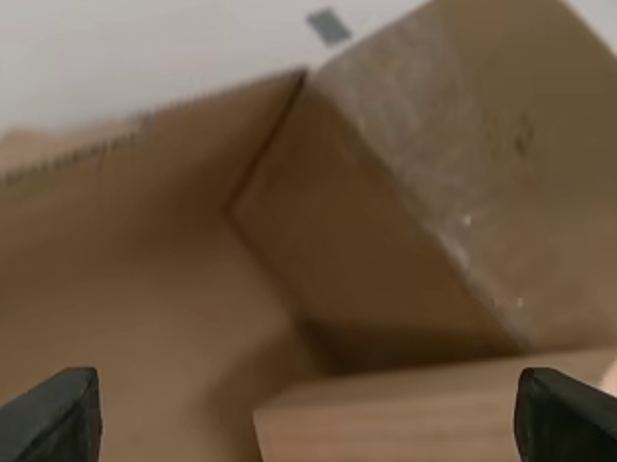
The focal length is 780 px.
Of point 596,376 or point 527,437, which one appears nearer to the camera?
point 527,437

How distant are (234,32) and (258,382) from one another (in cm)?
22.2

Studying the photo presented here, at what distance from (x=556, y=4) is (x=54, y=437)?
229 mm

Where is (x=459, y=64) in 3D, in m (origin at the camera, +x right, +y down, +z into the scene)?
(0.050, -0.055, 0.269)

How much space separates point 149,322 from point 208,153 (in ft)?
0.255

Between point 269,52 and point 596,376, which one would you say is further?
point 269,52

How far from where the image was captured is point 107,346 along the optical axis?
30.8cm

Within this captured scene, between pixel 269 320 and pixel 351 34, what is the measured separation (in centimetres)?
22.7

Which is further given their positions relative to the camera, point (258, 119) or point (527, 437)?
point (258, 119)

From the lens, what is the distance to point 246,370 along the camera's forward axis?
0.328m

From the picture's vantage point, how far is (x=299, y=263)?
33.8 centimetres

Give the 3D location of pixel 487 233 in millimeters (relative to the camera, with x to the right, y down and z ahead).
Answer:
(59, 2, 266)

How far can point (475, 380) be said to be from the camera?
0.248 m

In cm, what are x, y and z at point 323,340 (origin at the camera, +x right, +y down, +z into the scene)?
(0.6, 5.0, 34.6)

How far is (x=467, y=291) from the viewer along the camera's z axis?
0.270m

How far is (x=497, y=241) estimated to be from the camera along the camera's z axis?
0.868ft

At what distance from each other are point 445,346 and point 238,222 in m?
0.121

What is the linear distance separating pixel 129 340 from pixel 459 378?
137 mm

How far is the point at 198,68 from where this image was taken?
1.403 ft

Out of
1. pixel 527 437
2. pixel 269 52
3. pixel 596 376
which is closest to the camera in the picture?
pixel 527 437

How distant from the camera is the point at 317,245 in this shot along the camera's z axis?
0.325 meters

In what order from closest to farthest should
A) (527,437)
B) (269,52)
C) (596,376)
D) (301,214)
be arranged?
(527,437) → (596,376) → (301,214) → (269,52)

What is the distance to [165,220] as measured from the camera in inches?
12.87
